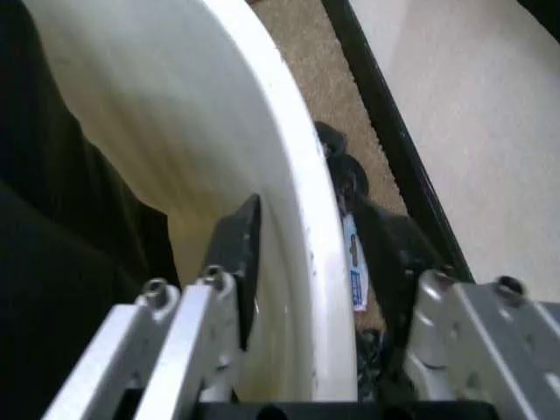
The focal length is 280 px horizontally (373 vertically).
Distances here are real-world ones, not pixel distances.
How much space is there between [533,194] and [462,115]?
70 millimetres

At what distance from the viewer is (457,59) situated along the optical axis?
22.5cm

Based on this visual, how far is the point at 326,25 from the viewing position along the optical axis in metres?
0.414

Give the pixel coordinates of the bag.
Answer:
[52,227]

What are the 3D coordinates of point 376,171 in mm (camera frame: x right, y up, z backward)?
(127, 38, -359)

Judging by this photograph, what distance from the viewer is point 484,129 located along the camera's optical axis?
0.217 meters

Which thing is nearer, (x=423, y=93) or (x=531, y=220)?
(x=531, y=220)

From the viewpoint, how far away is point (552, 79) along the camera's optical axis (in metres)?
0.165

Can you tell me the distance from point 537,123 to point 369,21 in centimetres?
19.8

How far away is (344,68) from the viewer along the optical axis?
39.6cm

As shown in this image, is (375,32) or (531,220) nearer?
(531,220)

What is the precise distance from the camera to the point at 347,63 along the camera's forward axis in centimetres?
39.7

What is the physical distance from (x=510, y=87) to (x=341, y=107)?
209 mm

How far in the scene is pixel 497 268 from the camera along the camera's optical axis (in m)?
0.232

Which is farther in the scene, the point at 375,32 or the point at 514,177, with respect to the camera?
the point at 375,32

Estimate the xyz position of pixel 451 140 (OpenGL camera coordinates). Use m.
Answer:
(0.156, 0.048, -0.250)

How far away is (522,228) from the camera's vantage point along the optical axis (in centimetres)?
20.2

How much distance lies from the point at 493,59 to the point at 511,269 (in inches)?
4.70
